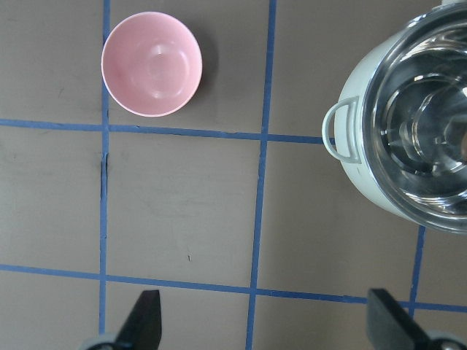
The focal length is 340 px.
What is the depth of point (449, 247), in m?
0.49
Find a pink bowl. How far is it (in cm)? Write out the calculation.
Position in the image: (151, 63)
Edges: (101, 64), (201, 64)
Apparent size = 201 - 101 = 100 px
Physical size ≈ 13.4 cm
Depth = focal length × physical size / apparent size = 340 × 13.4 / 100 = 45.6 cm
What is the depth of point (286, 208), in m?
0.51
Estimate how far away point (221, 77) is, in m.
0.49
